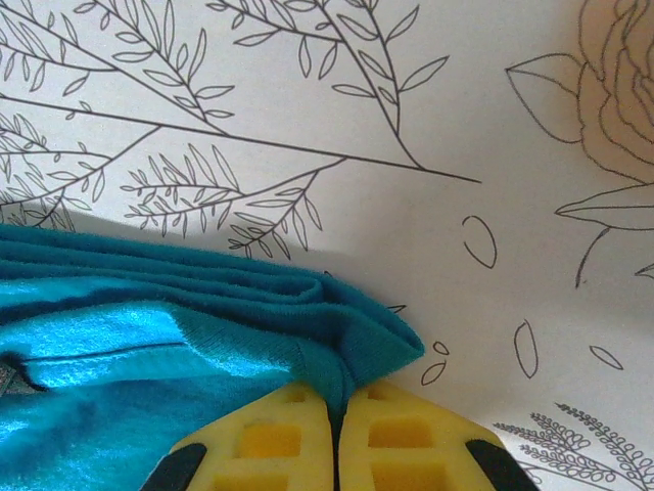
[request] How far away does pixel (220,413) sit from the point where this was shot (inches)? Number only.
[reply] 3.8
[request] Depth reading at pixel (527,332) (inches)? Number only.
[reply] 3.0
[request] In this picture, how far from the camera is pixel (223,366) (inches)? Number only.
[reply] 3.3
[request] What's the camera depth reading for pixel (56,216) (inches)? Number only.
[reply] 3.9
